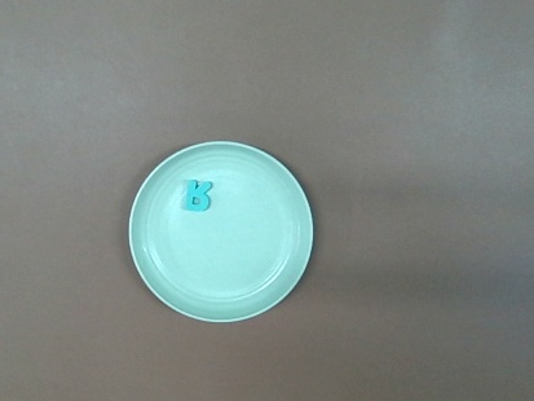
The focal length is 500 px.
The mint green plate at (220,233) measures 0.200 meters across.
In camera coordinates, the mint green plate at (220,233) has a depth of 0.567 meters.
